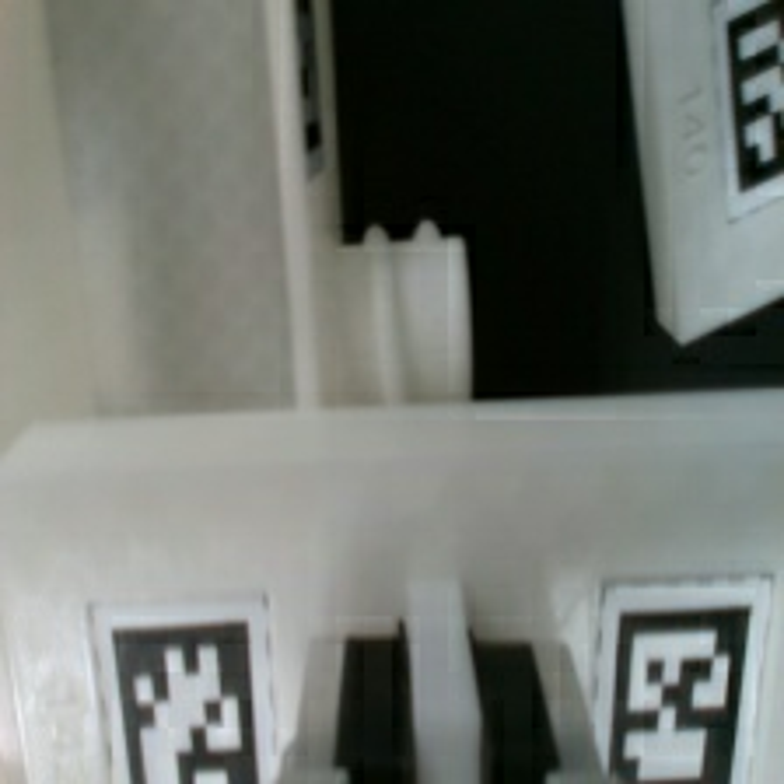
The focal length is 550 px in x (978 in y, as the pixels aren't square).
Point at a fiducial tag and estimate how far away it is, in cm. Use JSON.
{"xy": [176, 701], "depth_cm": 7.6}
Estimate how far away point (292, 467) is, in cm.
7.1
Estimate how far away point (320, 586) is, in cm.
7.4
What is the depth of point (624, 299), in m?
0.130
